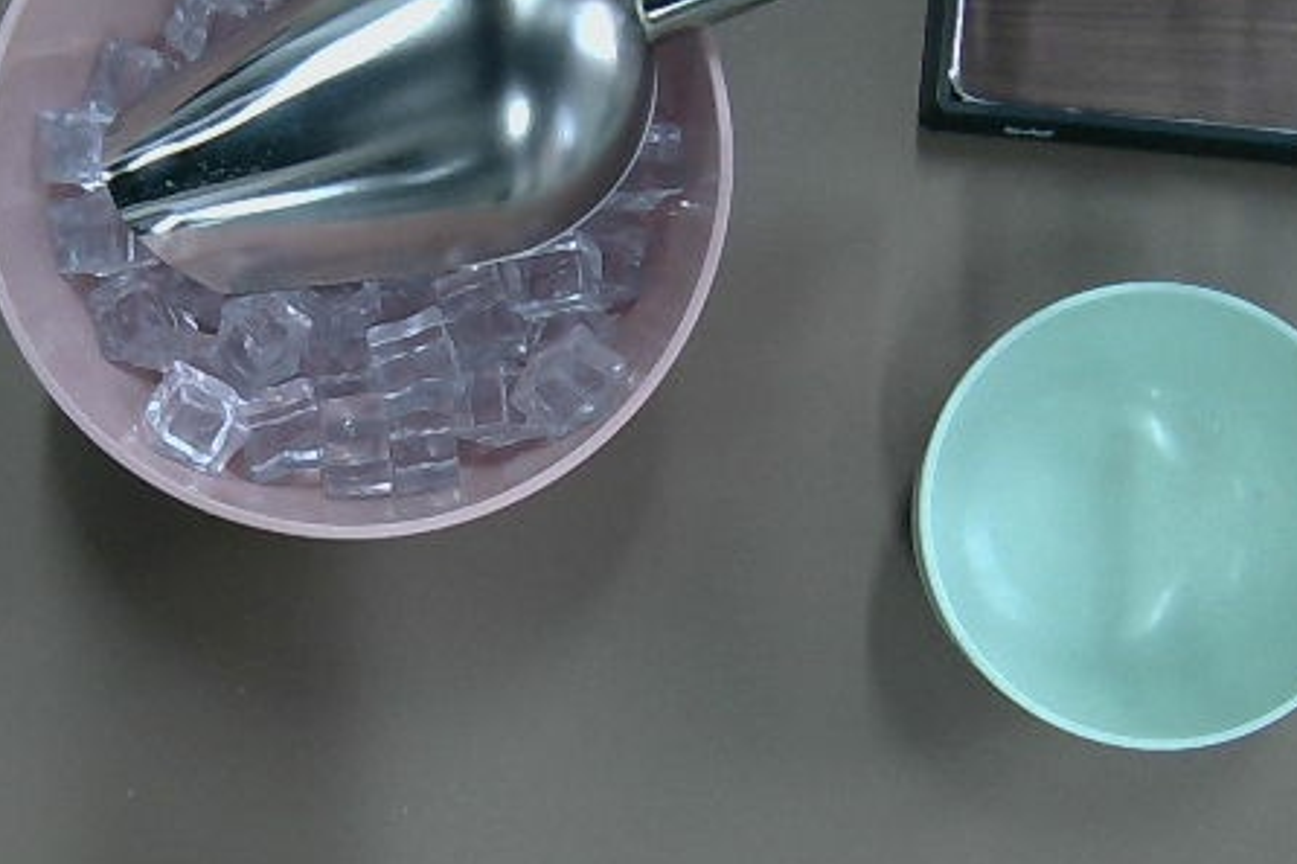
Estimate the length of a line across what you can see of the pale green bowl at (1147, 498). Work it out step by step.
Real span ≈ 13.5 cm
Edges: (1148, 283), (1148, 746)
Span in pixels = 746 - 283 = 463 px
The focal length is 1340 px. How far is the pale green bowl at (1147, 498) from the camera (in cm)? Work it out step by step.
Depth = focal length · real span / span in pixels = 1340 · 13.5 / 463 = 39.1 cm
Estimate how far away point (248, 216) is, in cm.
35.4
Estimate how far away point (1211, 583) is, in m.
0.425
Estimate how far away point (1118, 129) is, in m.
0.436
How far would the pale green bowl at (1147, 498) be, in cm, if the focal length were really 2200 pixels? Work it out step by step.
Depth = focal length · real span / span in pixels = 2200 · 13.5 / 463 = 64.1 cm
